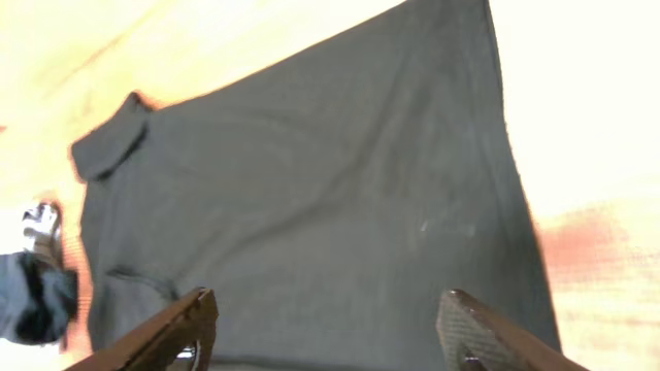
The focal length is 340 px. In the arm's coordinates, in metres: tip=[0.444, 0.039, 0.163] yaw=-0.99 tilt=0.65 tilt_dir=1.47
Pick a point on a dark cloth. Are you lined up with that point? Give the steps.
Dark cloth: at (310, 192)
Where the gripper would land if lowered straight down: (447, 225)
Offset right in the image ≈ -0.121 m
Offset up in the image ≈ 0.020 m
Image right, in the arm's axes = (cos(yaw), sin(yaw)) = (cos(-0.99), sin(-0.99)) = (0.549, -0.836)
Image up, in the arm's axes = (-sin(yaw), cos(yaw)) = (0.836, 0.549)
Move = offset right × image right + offset up × image up = -0.121 × (0.549, -0.836) + 0.020 × (0.836, 0.549) = (-0.050, 0.112) m
New position = tip + move = (0.444, 0.039) + (-0.050, 0.112) = (0.394, 0.151) m
Length of the move = √((-0.050)² + 0.112²) = 0.123 m
Lined up (within 0.02 m)? 0.123 ≥ 0.02, so no
